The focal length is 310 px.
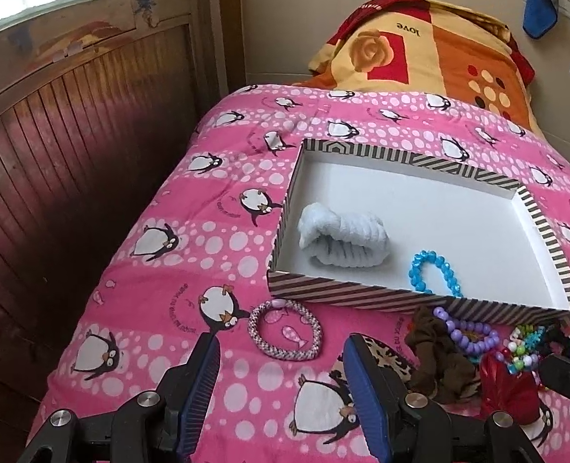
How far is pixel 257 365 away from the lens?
0.693 ft

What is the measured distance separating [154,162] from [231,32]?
0.444 m

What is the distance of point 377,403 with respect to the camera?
73 mm

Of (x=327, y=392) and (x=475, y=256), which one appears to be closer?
(x=327, y=392)

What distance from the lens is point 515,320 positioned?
0.218m

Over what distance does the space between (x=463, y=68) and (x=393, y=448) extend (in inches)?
30.15

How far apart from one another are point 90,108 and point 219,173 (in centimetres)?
22.5

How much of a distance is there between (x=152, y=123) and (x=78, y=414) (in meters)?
0.514

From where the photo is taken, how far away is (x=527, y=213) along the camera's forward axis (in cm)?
32.7

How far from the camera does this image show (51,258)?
0.316m

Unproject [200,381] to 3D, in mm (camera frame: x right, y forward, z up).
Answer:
(-26, 84, -46)

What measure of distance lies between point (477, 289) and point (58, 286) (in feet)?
1.653

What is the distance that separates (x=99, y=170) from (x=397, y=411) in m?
0.483

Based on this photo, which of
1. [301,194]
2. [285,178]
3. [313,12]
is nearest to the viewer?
[301,194]

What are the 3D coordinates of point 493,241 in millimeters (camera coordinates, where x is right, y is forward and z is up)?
(249, 308, -4)

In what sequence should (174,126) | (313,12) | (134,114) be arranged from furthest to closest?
(313,12), (174,126), (134,114)

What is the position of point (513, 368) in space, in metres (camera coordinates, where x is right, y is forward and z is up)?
(0.195, 0.186, -0.107)

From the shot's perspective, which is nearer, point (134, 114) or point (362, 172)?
point (362, 172)

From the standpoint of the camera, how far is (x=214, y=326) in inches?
9.30

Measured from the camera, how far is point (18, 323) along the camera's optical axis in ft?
0.822

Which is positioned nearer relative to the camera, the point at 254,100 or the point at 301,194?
the point at 301,194

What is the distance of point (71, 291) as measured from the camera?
35.6cm

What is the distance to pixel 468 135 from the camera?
471mm
